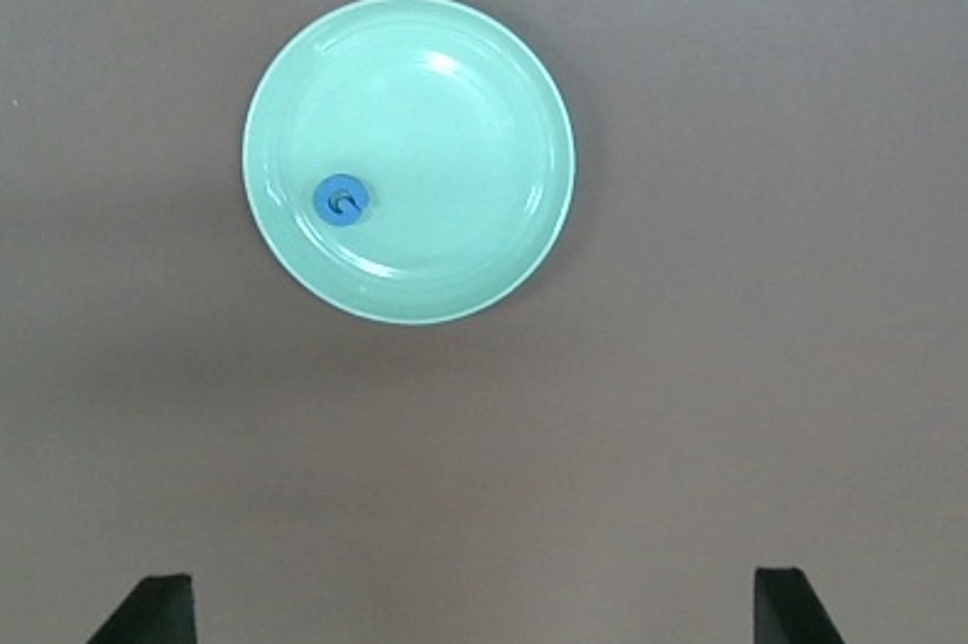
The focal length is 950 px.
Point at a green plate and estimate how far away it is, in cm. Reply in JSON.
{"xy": [410, 145], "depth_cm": 58.6}
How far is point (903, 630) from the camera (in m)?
0.664
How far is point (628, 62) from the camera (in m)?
0.582
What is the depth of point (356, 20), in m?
0.558
